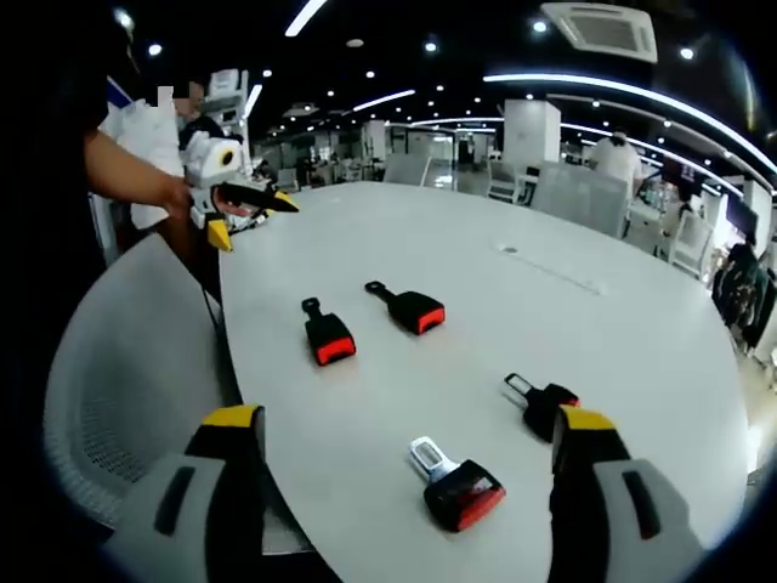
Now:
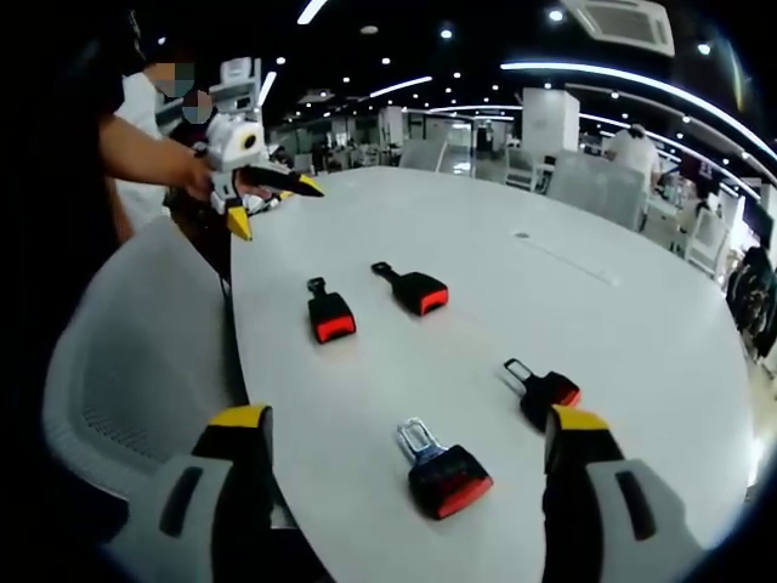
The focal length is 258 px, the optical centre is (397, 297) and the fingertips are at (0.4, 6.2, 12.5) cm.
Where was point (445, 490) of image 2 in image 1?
[462, 505]
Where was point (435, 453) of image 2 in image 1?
[447, 470]
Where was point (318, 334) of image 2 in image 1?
[318, 357]
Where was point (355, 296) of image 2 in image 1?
[351, 317]
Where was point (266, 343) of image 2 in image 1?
[263, 366]
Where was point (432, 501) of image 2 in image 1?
[451, 516]
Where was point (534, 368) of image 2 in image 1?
[534, 381]
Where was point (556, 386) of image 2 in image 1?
[557, 397]
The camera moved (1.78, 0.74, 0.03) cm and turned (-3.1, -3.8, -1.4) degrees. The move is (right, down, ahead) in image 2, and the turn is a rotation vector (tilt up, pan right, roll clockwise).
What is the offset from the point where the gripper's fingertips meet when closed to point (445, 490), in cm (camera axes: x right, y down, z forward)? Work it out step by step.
In image 1: (462, 505)
Lens distortion: too large to triangulate
Depth: about 13.3 cm
Right of the camera: about 3.2 cm
Down from the camera: about 12.7 cm
From the fingertips = (right, down, depth) - fingertips = (3.2, 12.7, 13.3) - (0.4, 6.2, 12.5) = (2.8, 6.5, 0.8) cm
Between the fingers? no
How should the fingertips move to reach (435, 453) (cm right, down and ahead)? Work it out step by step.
In image 1: (447, 470)
Lens distortion: too large to triangulate
Depth: about 17.0 cm
Right of the camera: about 2.9 cm
Down from the camera: about 11.9 cm
From the fingertips = (right, down, depth) - fingertips = (2.9, 11.9, 17.0) - (0.4, 6.2, 12.5) = (2.5, 5.7, 4.5) cm
Between the fingers? no
